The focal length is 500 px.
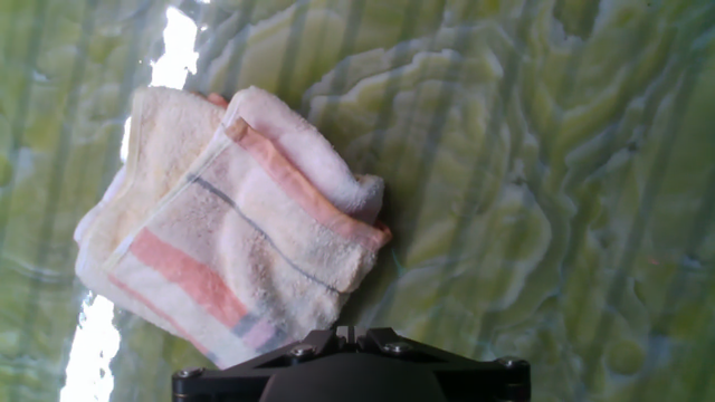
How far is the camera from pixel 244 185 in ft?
1.157

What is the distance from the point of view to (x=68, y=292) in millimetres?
415

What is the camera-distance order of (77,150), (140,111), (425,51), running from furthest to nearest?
(77,150), (425,51), (140,111)

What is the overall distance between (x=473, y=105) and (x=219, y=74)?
19.2 cm

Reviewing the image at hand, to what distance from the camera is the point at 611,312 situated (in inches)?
14.81

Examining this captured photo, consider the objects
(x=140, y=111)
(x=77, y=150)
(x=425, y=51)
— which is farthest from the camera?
(x=77, y=150)

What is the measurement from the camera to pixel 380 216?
15.16 inches

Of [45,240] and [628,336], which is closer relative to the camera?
[628,336]

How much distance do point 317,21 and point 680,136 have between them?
27.3cm

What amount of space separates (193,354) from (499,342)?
24.3cm

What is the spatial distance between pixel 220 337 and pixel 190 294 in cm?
3.7

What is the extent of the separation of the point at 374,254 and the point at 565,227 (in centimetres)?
14.5

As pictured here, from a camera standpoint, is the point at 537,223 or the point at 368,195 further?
the point at 537,223

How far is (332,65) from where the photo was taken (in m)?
0.377

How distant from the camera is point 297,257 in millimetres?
344

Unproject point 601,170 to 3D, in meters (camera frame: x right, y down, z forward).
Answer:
(0.174, -0.019, 0.366)

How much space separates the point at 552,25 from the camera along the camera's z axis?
359mm

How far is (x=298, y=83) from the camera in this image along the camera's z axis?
1.249 ft

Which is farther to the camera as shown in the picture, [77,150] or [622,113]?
[77,150]

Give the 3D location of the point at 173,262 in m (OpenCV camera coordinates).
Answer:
(-0.131, 0.047, 0.354)

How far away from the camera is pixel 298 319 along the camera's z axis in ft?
1.154

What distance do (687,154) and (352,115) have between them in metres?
0.241

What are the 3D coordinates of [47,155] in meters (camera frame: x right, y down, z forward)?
(-0.250, -0.032, 0.405)
